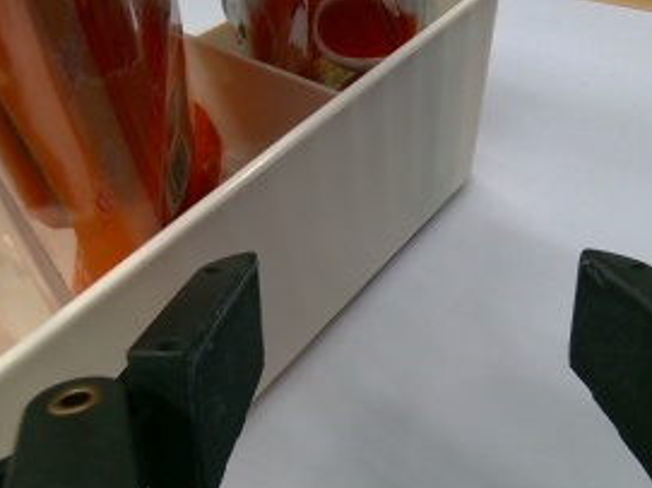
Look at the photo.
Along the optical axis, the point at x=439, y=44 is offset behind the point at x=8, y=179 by 5.3 centimetres.
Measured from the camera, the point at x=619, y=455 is 14.7 centimetres away.
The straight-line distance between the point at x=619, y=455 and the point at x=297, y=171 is 12.5 centimetres.
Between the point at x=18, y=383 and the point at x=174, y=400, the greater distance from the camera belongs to the point at x=18, y=383.
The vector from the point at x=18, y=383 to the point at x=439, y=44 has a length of 13.1 centimetres.
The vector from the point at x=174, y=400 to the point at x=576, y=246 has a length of 17.9 centimetres.
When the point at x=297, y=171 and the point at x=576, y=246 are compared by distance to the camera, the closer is the point at x=297, y=171.
